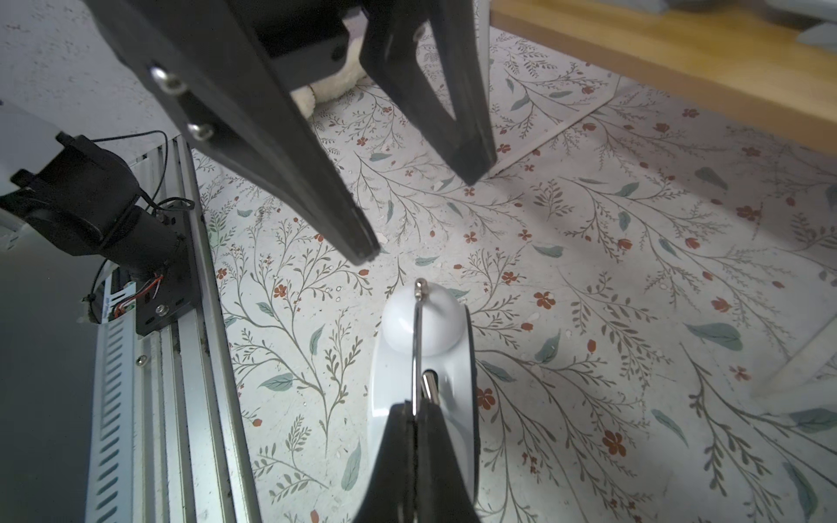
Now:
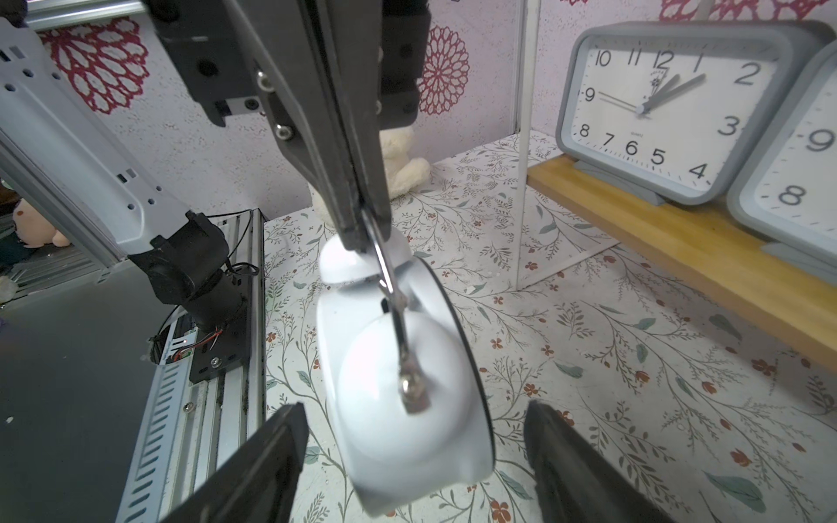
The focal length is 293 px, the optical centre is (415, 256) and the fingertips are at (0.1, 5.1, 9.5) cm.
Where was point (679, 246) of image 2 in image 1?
[690, 57]
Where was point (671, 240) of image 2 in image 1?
[680, 52]
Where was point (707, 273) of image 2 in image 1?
[728, 82]
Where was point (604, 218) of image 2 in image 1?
[593, 43]
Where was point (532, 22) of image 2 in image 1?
out of view
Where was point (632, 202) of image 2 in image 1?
[627, 17]
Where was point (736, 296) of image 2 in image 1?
[768, 102]
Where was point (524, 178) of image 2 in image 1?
[487, 18]
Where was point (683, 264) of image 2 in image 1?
[697, 78]
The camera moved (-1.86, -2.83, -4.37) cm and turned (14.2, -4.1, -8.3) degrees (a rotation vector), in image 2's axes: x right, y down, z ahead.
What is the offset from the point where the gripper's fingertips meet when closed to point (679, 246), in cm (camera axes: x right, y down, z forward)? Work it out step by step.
In image 1: (690, 57)
Lens distortion: small, but non-square pixels can throw off triangulation
Estimated depth ~ 19.7 cm
Right of the camera = (x - centre x) * depth / focal length = (679 - 415) * 19.7 / 293 = 17.8 cm
Down from the camera = (y - centre y) * depth / focal length = (246 - 256) * 19.7 / 293 = -0.7 cm
From the fingertips = (right, down, depth) - fingertips = (17.8, -0.7, 19.7) - (0.1, 5.1, 9.5) = (17.7, -5.8, 10.2) cm
Would closing now pinch that exact spot? no
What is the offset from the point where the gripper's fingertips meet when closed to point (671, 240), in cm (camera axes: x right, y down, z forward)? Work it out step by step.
In image 1: (680, 52)
Lens distortion: small, but non-square pixels can throw off triangulation
Estimated depth ~ 20.1 cm
Right of the camera = (x - centre x) * depth / focal length = (671 - 415) * 20.1 / 293 = 17.6 cm
Down from the camera = (y - centre y) * depth / focal length = (240 - 256) * 20.1 / 293 = -1.1 cm
From the fingertips = (right, down, depth) - fingertips = (17.6, -1.1, 20.1) - (0.1, 5.1, 9.5) = (17.5, -6.2, 10.6) cm
Would closing now pinch that exact spot? no
